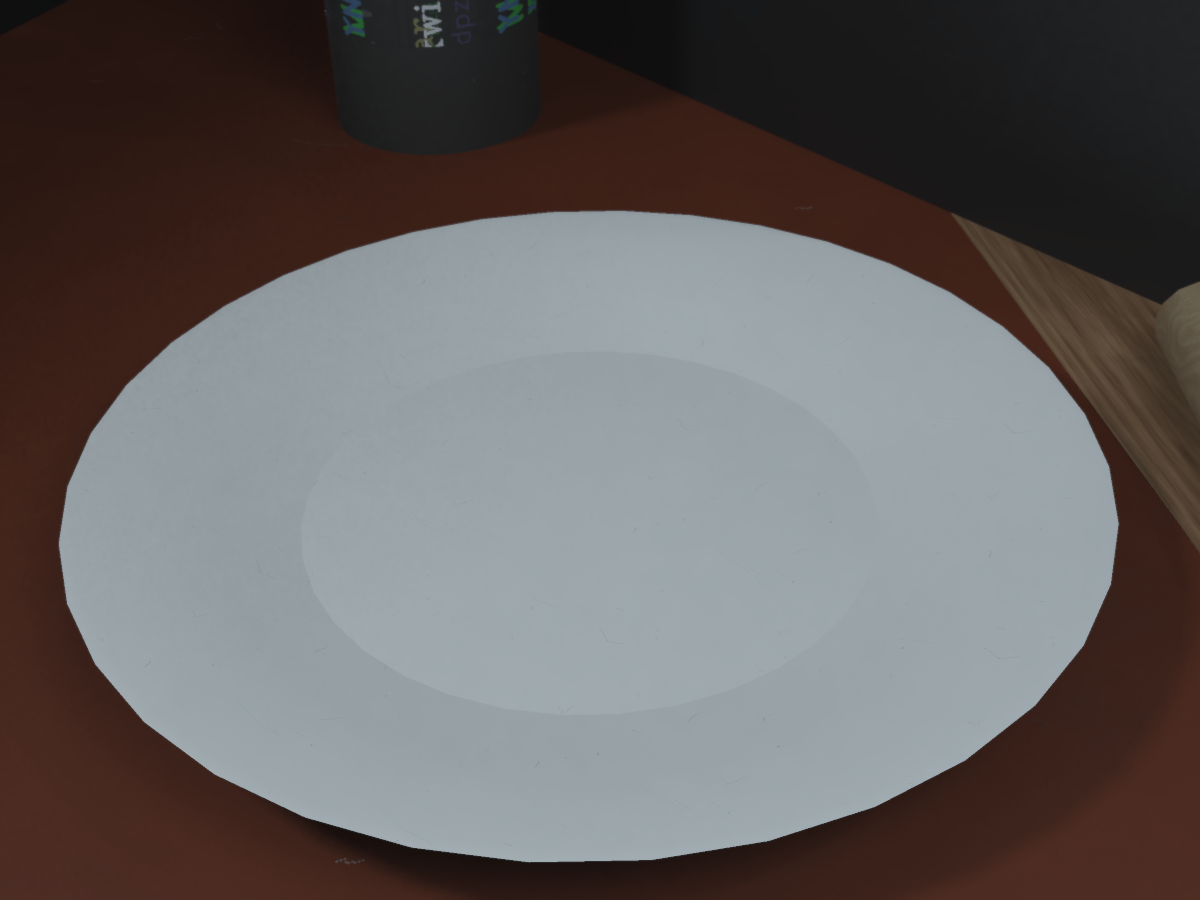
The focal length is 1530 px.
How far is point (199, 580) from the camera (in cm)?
34.4
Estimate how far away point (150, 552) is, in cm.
34.7
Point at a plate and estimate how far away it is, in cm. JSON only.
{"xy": [588, 536], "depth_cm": 36.7}
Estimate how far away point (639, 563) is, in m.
0.359
